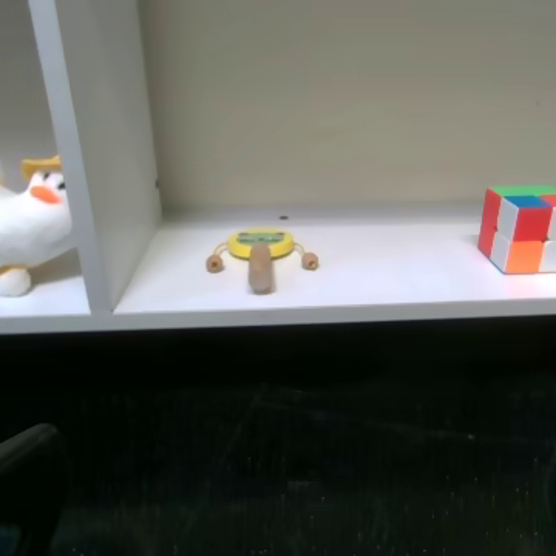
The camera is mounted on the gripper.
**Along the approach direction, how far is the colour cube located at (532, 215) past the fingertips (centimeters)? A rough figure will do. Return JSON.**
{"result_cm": 25}

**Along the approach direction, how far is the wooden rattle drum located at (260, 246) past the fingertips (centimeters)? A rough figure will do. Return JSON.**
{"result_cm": 27}

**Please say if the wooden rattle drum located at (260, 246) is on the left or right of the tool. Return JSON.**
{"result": "left"}

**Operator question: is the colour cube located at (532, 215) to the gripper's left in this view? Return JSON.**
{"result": false}

